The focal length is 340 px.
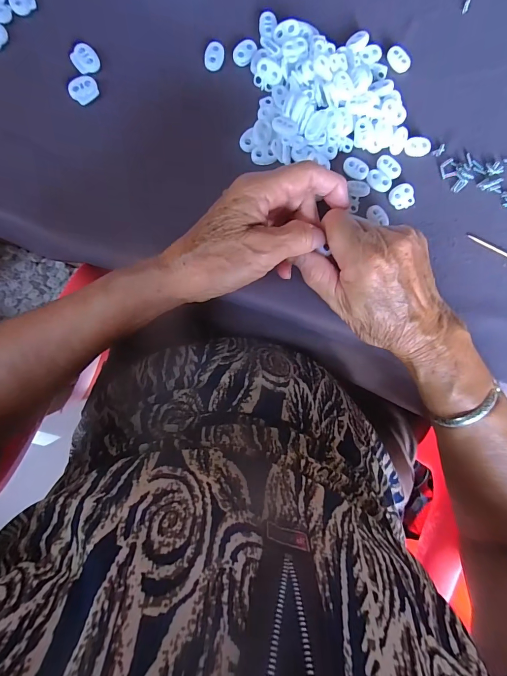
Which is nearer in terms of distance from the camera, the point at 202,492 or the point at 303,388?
the point at 202,492

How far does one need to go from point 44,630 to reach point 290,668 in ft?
0.316

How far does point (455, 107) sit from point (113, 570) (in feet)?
1.386

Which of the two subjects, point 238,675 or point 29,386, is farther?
point 29,386

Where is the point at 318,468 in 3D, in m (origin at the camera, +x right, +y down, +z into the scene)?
(0.044, 0.088, 0.231)

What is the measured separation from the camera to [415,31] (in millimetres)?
308

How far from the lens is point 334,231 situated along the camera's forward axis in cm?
23.4

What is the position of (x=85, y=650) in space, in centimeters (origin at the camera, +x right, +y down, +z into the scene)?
(-5.9, 10.9, 11.9)

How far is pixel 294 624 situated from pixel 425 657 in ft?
0.224

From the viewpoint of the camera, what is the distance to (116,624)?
0.128m

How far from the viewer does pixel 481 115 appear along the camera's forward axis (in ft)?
1.010

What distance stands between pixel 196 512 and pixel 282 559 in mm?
50

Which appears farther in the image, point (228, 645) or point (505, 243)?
point (505, 243)

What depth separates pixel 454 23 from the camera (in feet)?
1.018

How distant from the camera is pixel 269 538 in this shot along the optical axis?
181 mm

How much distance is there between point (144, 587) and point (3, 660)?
0.049 meters

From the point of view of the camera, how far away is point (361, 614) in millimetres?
164

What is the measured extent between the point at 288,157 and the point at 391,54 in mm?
135

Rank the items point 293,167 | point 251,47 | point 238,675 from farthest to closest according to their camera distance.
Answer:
point 251,47 > point 293,167 > point 238,675

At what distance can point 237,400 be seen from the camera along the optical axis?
267 mm

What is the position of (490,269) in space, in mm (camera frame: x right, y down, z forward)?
(214, -62, 308)

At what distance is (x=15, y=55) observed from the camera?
274mm

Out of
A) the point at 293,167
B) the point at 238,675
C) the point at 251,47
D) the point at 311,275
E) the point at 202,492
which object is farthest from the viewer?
the point at 251,47
